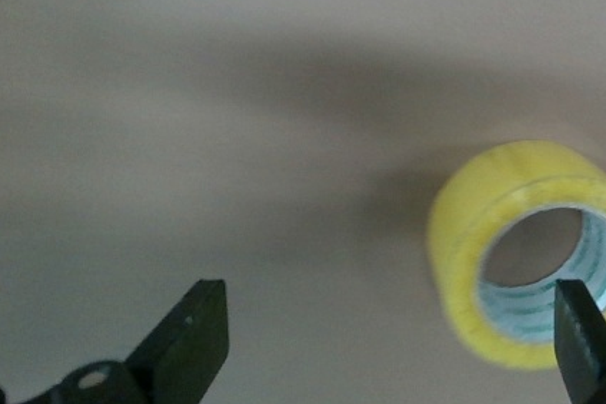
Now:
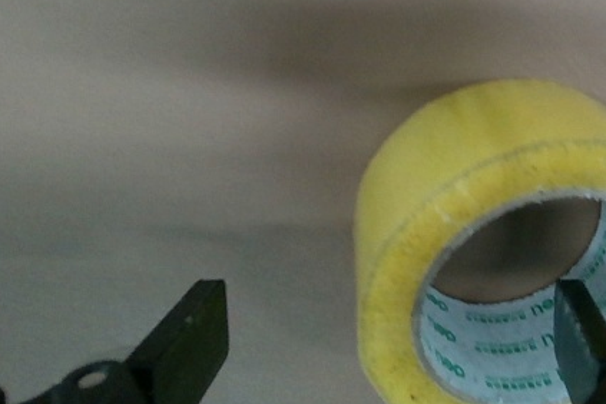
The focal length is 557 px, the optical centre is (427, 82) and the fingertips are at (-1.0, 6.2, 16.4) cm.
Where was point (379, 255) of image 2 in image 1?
[458, 241]
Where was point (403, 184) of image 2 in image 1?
[466, 202]
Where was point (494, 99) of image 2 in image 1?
[517, 152]
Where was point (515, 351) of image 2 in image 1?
[530, 313]
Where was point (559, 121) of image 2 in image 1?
[555, 164]
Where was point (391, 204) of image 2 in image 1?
[461, 213]
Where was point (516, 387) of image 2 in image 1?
[532, 331]
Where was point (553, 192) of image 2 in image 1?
[554, 205]
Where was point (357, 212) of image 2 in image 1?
[432, 223]
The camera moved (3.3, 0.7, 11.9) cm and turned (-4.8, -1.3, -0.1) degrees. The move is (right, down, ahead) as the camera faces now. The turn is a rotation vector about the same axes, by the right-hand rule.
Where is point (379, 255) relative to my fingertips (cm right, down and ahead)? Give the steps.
Match in image 1: (458, 241)
Lens distortion: small
With the camera's turn undone = (458, 241) rotated by (4.8, 1.3, 0.1) degrees = (470, 192)
Disparity in x = 470 - 379 = 91 px
Pixels from centre = 470 - 427 = 43 px
Depth = (focal length × move right - pixels from centre × move ahead) / disparity = (557 × 3.3 - 43 × 11.9) / 91 = (1838.1 - 511.7) / 91 = 1326.4 / 91 = 14.6 cm
Right of the camera = (x - centre x) × depth / focal length = (379 - 427) × 14.6 / 557 = -1.3 cm
Down from the camera = (y - centre y) × depth / focal length = (255 - 82) × 14.6 / 557 = 4.5 cm
From the fingertips = (right, down, depth) - fingertips = (-1.3, 4.5, 14.6) - (-1.0, 6.2, 16.4) = (-0.3, -1.7, -1.8) cm
Would the fingertips close on that exact spot? no
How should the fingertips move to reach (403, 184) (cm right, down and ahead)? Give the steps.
Match in image 1: (466, 202)
Lens distortion: small
With the camera's turn undone = (466, 202) rotated by (4.8, 1.3, 0.1) degrees = (478, 154)
Disparity in x = 478 - 403 = 75 px
Pixels from centre = 478 - 427 = 51 px
Depth = (focal length × move right - pixels from centre × move ahead) / disparity = (557 × 3.3 - 51 × 11.9) / 75 = (1838.1 - 606.9) / 75 = 1231.2 / 75 = 16.4 cm
Right of the camera = (x - centre x) × depth / focal length = (403 - 427) × 16.4 / 557 = -0.7 cm
Down from the camera = (y - centre y) × depth / focal length = (184 - 82) × 16.4 / 557 = 3.0 cm
From the fingertips = (right, down, depth) - fingertips = (-0.7, 3.0, 16.4) - (-1.0, 6.2, 16.4) = (0.3, -3.2, 0.0) cm
Would the fingertips close on that exact spot? no
